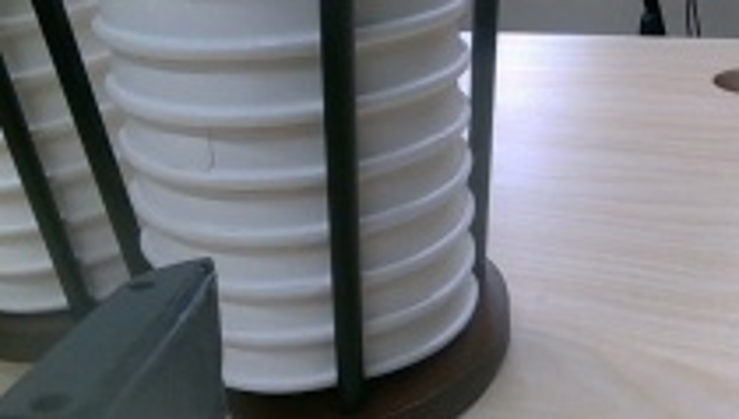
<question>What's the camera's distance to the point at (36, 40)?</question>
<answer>About 21.1 cm.</answer>
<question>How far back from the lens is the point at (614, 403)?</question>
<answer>About 19.1 cm.</answer>
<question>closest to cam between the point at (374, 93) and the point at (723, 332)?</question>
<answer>The point at (374, 93).</answer>
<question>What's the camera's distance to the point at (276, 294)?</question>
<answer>About 17.3 cm.</answer>
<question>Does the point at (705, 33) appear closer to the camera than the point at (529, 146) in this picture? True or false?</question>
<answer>False.</answer>
